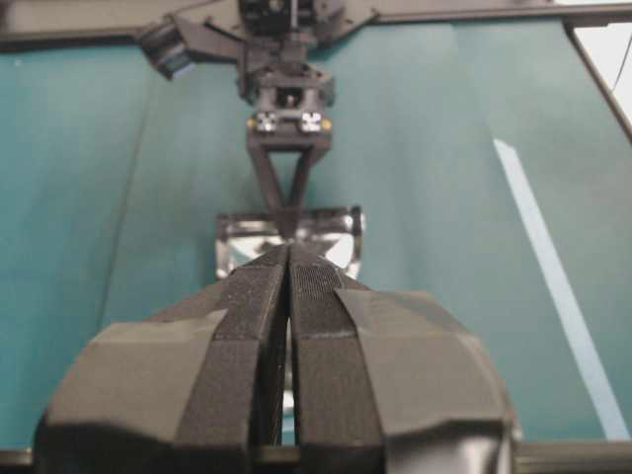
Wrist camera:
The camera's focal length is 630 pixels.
* **the surface at 164,264 depth value:** 48 cm
* **estimated depth of the surface at 41,183:** 55 cm
* **the surface at 352,147 distance from lens:** 57 cm
* **range to the surface at 62,122:** 60 cm
* **the surface at 18,202 distance to camera:** 53 cm
* **the surface at 456,78 camera depth:** 64 cm
